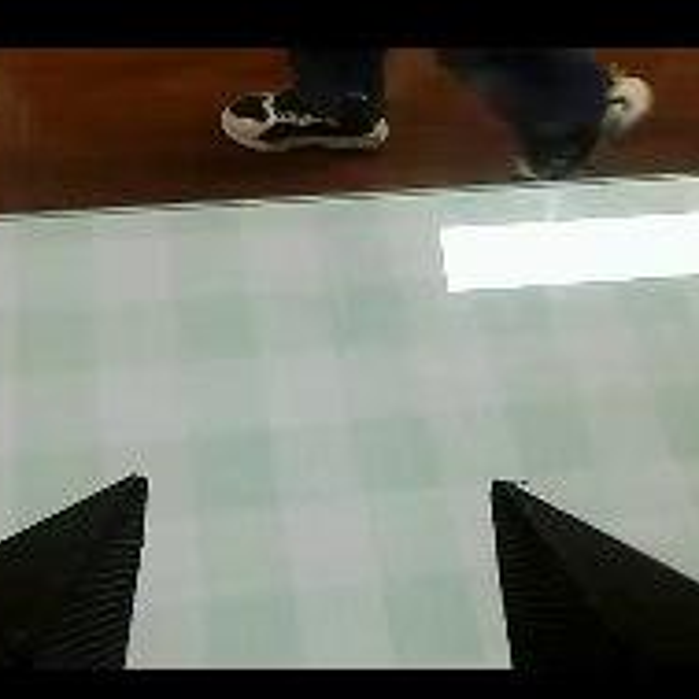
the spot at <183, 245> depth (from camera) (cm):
45.2
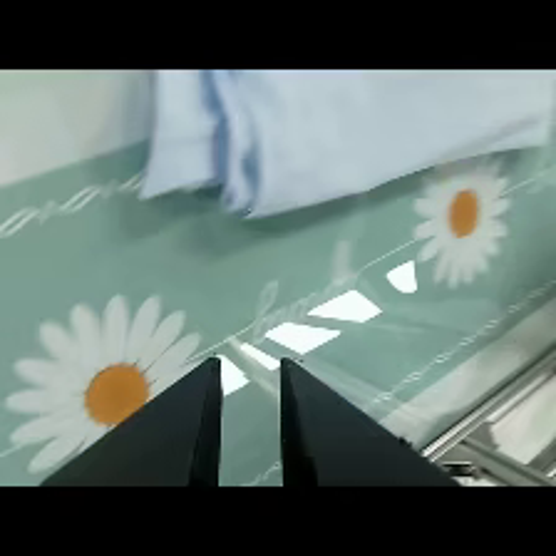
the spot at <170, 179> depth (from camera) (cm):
33.0
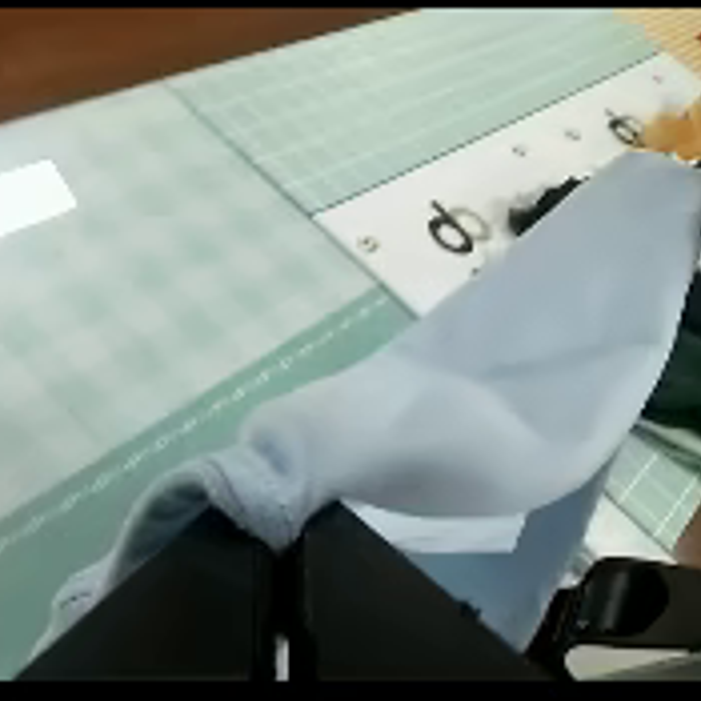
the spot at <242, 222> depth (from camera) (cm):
103.9
